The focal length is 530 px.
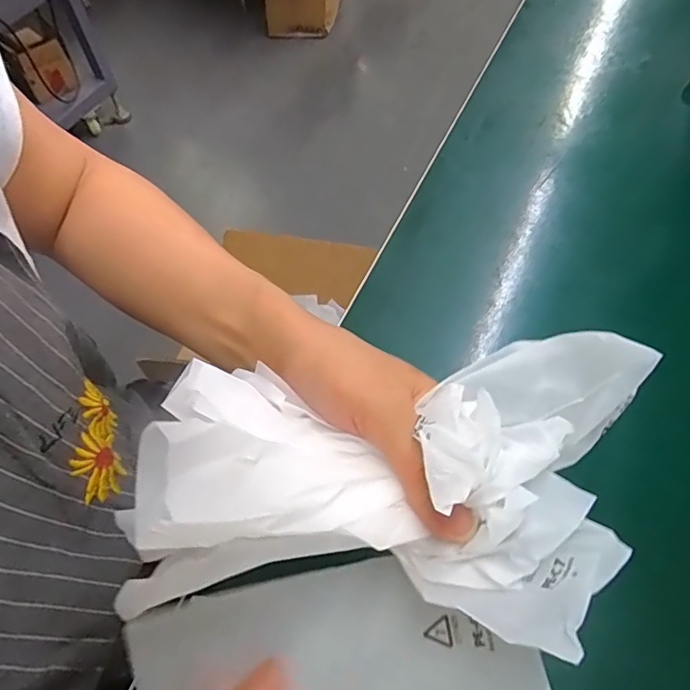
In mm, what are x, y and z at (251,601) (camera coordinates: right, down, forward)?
(-39, 107, 221)

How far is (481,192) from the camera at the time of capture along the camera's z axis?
47.6 cm

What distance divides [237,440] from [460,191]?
0.373 metres

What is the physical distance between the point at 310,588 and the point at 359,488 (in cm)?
5.9

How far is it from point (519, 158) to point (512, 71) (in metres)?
0.148

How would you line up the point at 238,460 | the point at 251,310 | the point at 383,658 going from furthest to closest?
the point at 251,310, the point at 383,658, the point at 238,460

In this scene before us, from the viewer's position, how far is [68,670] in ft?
0.723

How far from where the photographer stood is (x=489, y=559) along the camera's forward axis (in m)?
0.191

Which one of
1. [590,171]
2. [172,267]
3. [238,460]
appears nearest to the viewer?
[238,460]

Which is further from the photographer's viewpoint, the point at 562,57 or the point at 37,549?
the point at 562,57

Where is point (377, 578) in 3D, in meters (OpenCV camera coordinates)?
(0.014, 0.097, 0.219)

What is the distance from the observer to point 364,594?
0.714 ft

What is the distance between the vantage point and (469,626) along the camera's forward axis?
0.659 feet

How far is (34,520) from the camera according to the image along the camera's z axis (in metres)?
0.228

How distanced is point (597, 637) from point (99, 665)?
404mm

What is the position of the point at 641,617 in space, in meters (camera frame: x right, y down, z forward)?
(0.248, 0.228, 0.442)

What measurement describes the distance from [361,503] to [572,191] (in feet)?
1.291

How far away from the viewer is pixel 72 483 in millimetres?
244

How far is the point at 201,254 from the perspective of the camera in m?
0.281

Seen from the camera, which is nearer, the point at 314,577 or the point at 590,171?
the point at 314,577

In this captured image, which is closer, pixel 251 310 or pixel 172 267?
pixel 251 310

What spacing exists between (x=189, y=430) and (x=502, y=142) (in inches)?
17.79

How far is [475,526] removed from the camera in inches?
7.81
